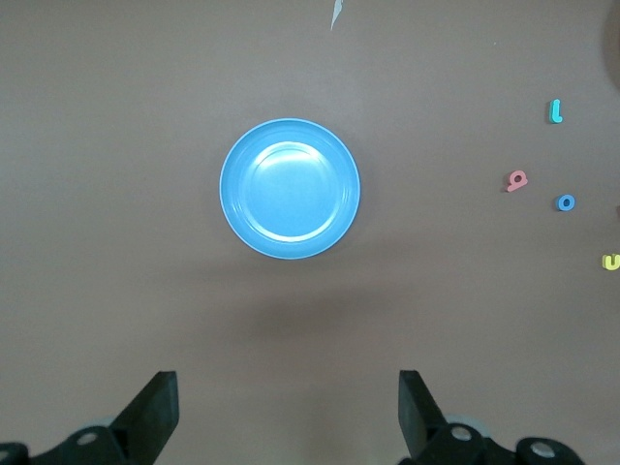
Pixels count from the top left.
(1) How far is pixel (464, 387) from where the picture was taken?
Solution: about 0.613 m
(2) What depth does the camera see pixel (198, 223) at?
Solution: about 0.554 m
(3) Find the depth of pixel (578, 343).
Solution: about 0.606 m
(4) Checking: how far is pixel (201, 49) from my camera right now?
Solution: about 0.514 m
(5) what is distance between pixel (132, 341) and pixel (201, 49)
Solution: about 0.445 m
